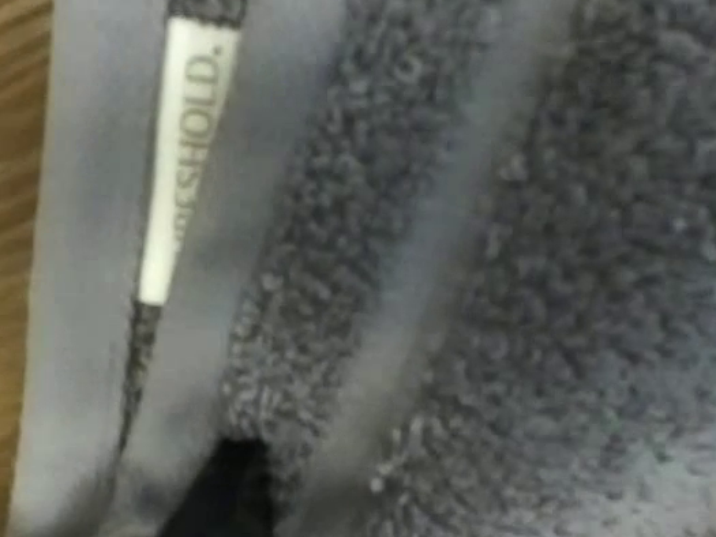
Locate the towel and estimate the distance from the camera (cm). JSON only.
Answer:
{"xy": [619, 146], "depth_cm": 13.2}

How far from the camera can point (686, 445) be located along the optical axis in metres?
0.144

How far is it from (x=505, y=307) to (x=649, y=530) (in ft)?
0.142

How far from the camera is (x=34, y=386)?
0.143m

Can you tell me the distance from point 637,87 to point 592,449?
2.00 inches

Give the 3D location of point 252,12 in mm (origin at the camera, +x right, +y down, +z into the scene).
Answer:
(-13, -32, 129)

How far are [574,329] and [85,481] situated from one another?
7.5cm

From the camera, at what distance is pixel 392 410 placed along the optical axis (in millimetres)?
141

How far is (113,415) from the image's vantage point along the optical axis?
0.144 m

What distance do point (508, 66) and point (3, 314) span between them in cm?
8.1

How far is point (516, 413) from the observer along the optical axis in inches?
5.54

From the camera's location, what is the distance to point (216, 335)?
13.9 centimetres

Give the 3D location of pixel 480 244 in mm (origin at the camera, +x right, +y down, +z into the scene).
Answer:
(17, -3, 136)

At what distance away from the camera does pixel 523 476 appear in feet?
0.470

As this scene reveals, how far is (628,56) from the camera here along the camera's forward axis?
0.422 feet
